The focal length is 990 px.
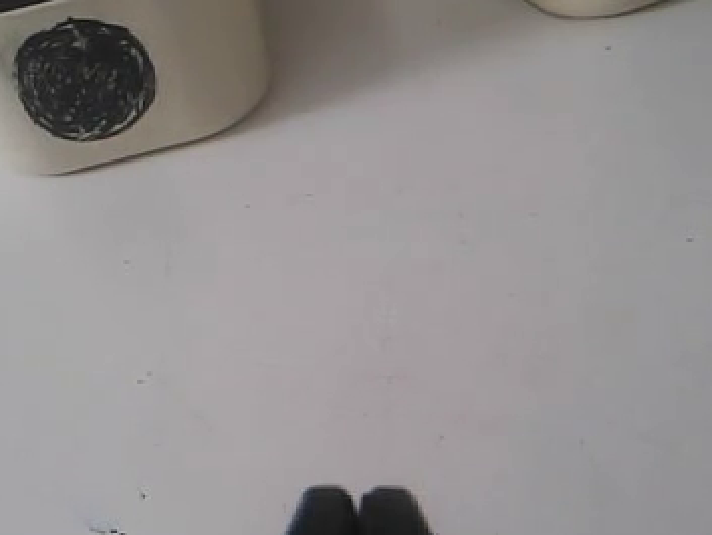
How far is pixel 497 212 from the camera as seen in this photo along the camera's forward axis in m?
0.410

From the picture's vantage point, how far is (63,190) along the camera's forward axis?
1.683ft

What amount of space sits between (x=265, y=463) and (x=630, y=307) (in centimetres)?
13.6

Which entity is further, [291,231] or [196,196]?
[196,196]

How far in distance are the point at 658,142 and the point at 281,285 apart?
172 millimetres

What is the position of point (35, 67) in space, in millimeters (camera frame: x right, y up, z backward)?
(-151, 94, -471)

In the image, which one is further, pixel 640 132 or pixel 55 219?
pixel 55 219

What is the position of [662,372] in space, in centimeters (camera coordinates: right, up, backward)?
(9.7, -3.3, -31.7)

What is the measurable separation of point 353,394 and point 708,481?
0.385 feet

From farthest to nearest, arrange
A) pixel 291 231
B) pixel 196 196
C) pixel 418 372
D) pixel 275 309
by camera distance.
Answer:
1. pixel 196 196
2. pixel 291 231
3. pixel 275 309
4. pixel 418 372

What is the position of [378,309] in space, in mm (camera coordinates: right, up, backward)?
(8, -16, -375)

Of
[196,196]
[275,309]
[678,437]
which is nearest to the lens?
[678,437]

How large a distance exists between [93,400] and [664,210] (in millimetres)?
229

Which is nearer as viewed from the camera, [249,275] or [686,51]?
[249,275]

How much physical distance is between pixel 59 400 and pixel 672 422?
0.219 m

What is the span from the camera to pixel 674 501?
27.6 cm

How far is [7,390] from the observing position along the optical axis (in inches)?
15.14

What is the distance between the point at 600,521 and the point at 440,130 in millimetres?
244

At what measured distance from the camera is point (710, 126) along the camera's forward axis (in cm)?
42.8

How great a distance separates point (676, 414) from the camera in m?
0.301

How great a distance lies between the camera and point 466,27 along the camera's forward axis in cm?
56.7

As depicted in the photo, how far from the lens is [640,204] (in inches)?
15.47

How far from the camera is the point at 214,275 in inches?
16.48
